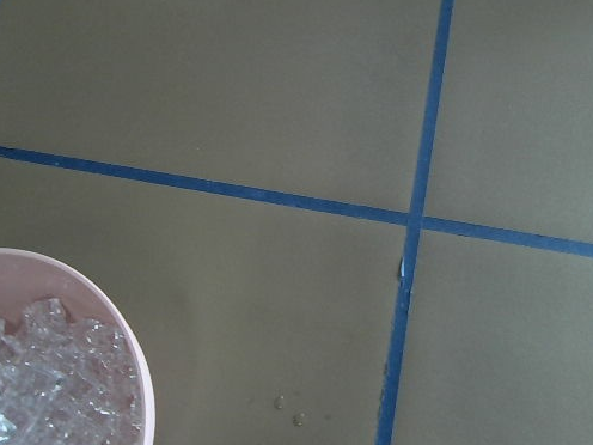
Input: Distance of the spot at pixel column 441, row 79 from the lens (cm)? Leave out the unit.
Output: 45.1
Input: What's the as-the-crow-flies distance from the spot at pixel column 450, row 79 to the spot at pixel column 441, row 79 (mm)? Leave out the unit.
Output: 7
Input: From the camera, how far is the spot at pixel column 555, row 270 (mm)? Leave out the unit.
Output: 399
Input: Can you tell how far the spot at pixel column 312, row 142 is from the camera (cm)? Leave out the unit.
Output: 44.1
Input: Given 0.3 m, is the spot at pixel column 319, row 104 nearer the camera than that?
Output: no
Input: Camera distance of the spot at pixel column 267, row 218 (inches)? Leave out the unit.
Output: 16.7
